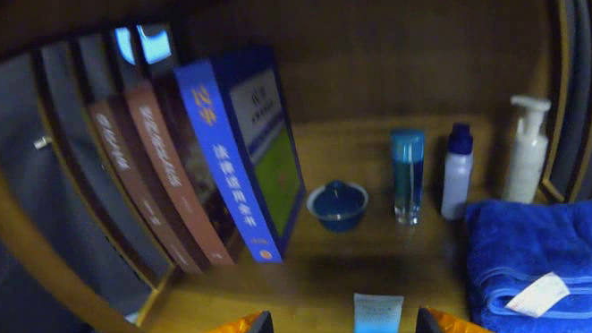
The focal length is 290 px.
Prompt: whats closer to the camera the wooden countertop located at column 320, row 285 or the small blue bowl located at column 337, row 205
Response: wooden countertop

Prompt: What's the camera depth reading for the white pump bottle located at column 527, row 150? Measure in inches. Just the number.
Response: 10.2

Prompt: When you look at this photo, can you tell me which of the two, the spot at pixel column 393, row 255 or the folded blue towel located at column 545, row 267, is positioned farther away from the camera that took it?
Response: spot at pixel column 393, row 255

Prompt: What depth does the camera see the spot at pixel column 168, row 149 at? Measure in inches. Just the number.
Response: 10.4

